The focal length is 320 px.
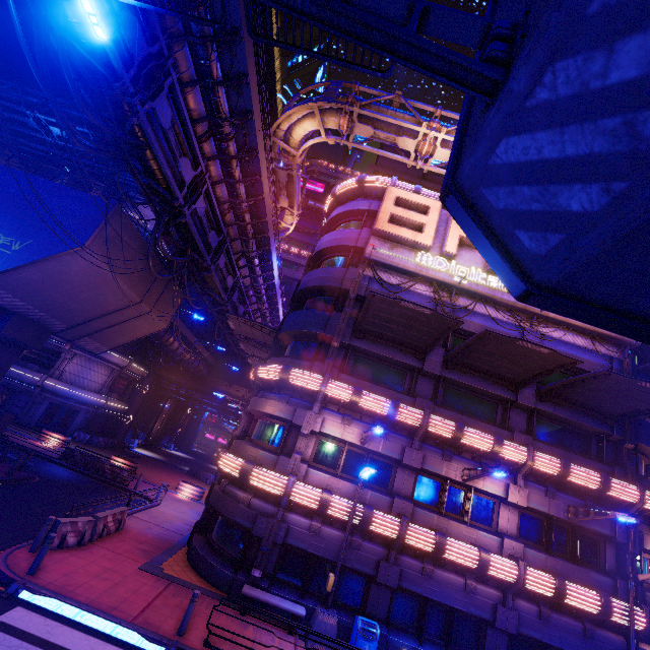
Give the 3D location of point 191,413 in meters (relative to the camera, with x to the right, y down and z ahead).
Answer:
(-24.32, 16.18, 59.19)

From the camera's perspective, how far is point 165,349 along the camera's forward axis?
101ft

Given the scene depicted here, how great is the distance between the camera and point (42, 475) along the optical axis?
1938cm

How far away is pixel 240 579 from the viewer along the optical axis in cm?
1288

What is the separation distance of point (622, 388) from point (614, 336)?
492 centimetres

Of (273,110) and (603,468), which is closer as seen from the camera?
(603,468)

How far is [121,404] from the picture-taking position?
3794 cm

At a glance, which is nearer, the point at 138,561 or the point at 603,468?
the point at 138,561

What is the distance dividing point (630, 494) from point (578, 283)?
19.0m

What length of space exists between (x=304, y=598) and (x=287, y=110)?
2514 cm

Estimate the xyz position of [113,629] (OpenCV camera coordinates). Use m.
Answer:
(-5.79, 8.31, 8.88)

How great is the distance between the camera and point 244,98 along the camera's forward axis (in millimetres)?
14180

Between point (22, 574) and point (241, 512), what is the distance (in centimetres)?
701

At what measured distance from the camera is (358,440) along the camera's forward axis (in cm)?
1541

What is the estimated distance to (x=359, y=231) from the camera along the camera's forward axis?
20.0 meters

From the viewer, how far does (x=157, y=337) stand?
91.1 ft

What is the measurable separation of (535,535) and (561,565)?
1264 millimetres

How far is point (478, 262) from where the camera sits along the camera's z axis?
18516mm

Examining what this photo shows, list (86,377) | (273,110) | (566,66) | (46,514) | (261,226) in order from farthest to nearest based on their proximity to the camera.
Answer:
(273,110) > (86,377) > (261,226) > (46,514) > (566,66)

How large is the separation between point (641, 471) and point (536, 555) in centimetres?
816

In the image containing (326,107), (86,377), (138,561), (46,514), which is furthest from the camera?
(86,377)

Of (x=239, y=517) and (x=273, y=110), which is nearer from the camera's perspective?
(x=239, y=517)

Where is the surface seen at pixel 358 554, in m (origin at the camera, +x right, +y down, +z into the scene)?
(1.39, 9.65, 13.70)
